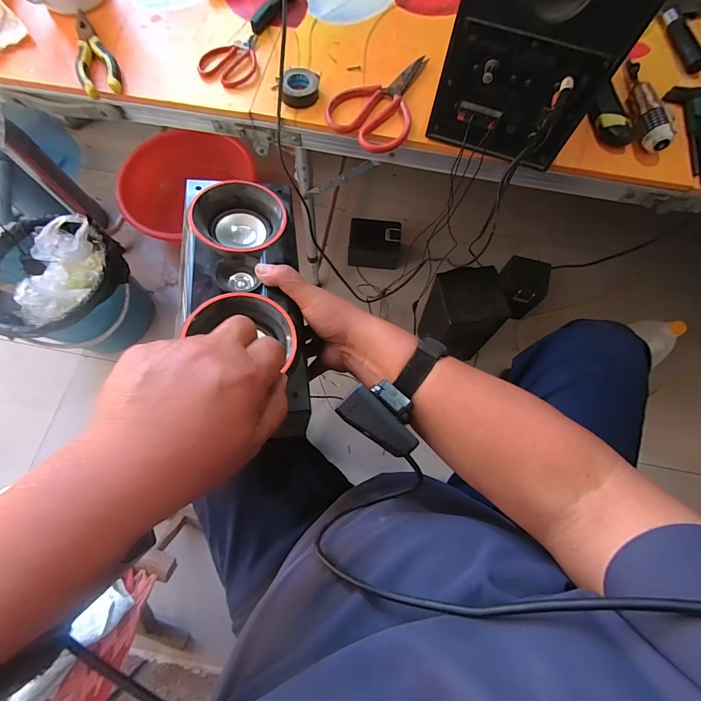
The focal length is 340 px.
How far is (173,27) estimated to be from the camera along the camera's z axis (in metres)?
0.51

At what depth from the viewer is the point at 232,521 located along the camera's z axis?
0.39 m

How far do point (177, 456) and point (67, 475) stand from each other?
0.155 ft

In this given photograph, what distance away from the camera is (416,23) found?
526mm

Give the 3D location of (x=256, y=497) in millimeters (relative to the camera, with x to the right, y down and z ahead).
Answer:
(-107, 167, 391)

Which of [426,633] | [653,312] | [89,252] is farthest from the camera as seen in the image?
[653,312]

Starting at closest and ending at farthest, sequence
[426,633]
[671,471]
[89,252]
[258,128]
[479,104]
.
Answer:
[426,633] < [479,104] < [258,128] < [89,252] < [671,471]

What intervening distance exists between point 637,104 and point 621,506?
55.5 centimetres

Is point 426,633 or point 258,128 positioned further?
point 258,128

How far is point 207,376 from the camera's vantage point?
0.18 m

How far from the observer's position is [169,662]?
0.72m

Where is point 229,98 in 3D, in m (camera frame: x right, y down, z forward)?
(-0.166, -0.345, 0.470)

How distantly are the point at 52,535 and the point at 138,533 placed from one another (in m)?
0.03

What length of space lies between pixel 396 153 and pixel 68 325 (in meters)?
0.73

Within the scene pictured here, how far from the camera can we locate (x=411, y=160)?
1.622 ft

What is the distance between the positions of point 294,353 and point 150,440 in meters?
0.15

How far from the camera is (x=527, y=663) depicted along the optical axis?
15.3cm

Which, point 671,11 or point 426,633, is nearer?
point 426,633

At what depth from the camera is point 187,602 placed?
0.77 meters

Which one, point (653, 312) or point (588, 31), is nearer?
point (588, 31)

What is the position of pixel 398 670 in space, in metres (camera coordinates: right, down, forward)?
(0.024, 0.158, 0.170)

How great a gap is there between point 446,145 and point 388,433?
39.8cm

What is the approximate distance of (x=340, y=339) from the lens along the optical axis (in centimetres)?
33.1
